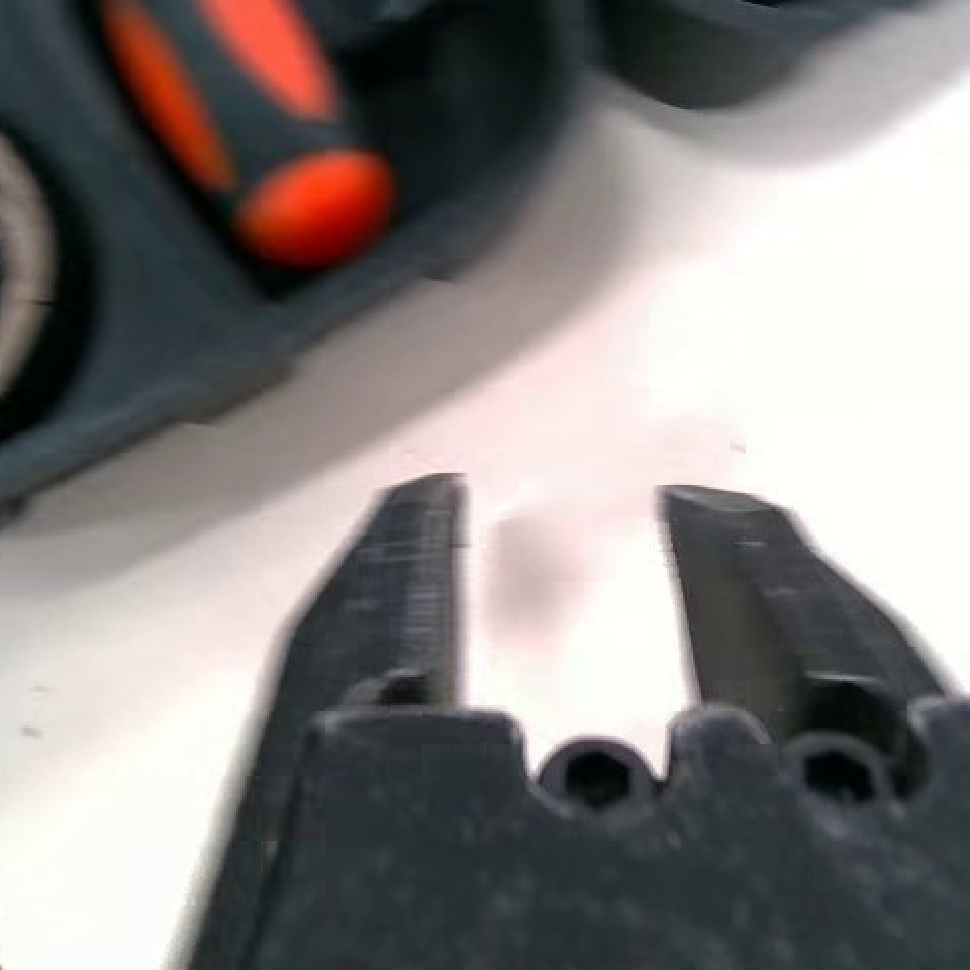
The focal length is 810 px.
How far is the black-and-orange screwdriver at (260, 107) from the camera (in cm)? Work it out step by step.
Real size ≈ 3.0 cm
Opposite edges: (173, 157), (333, 67)
Size in the image = √((333 - 173)² + (157 - 67)²) = 184 px
Depth = focal length · real size / size in the image = 810 · 3.0 / 184 = 13.2 cm
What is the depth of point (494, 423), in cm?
14.5
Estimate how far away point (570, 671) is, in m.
0.14
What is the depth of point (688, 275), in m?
0.15
